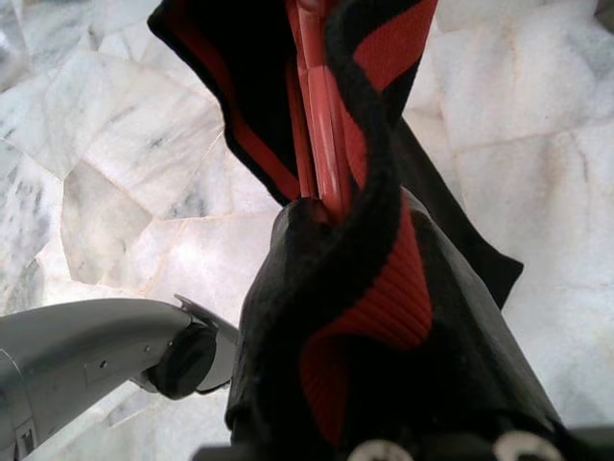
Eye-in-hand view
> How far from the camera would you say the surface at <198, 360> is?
about 0.405 meters
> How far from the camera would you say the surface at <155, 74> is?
about 1.096 meters
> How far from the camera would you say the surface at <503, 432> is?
about 0.066 meters
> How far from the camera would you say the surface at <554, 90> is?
about 0.745 meters
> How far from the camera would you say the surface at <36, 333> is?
about 0.275 meters
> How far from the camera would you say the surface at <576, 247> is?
about 0.667 meters
